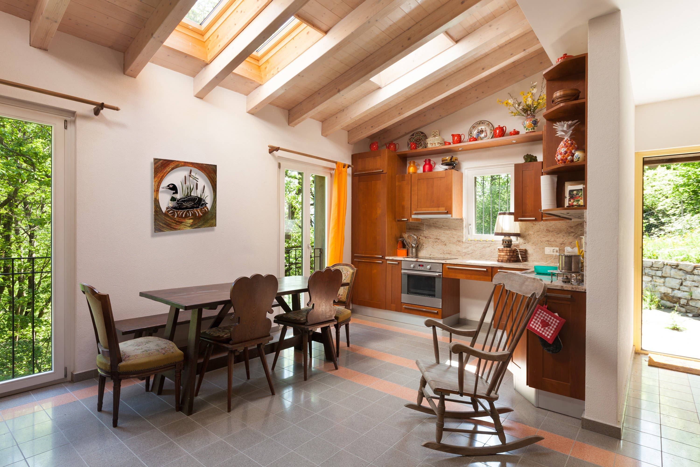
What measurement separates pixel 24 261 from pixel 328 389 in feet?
8.54

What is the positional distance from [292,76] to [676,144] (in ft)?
13.1

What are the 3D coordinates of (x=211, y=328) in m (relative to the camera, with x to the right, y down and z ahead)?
(-1.15, 0.78, 3.10)

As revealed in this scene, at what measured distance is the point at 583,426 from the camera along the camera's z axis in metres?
2.45

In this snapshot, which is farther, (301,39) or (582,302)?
(301,39)

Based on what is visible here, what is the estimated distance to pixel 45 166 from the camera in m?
3.01

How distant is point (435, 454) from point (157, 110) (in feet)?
12.1

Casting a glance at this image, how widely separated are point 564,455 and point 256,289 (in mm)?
2190

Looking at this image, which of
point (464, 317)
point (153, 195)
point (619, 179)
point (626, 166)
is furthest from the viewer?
point (464, 317)

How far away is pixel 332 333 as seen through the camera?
4633 mm

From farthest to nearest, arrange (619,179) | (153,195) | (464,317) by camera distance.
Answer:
1. (464,317)
2. (153,195)
3. (619,179)

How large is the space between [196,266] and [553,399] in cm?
340

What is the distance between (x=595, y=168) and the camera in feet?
7.89

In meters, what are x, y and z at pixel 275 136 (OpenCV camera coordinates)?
(-0.94, -1.23, 4.72)

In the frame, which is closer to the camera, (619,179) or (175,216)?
(619,179)

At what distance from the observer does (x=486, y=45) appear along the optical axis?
3.85m

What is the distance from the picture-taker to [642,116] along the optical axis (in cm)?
402

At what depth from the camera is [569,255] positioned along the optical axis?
2855 millimetres

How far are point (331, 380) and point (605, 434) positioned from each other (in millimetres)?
1969

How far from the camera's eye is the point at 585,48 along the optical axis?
114 inches

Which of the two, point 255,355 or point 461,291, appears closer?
point 255,355

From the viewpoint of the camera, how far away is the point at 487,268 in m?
4.53

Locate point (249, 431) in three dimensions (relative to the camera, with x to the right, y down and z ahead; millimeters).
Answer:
(-641, 1257, 2375)
